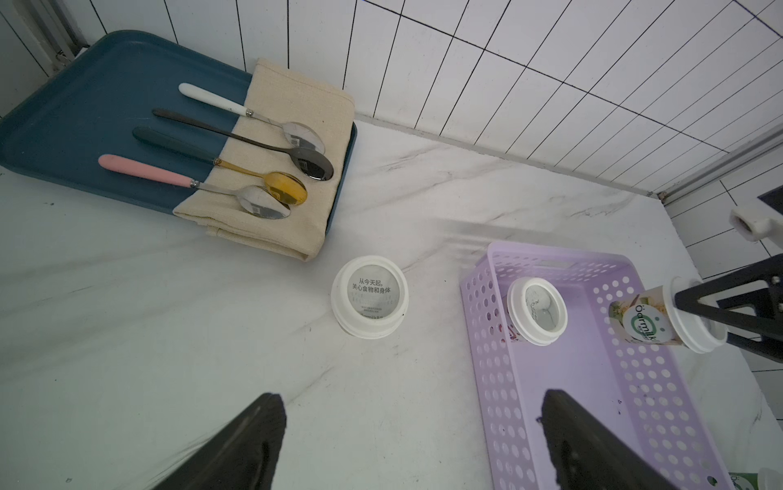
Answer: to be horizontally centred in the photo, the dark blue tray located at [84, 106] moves right.
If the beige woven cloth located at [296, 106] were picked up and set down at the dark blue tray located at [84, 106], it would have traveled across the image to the left.
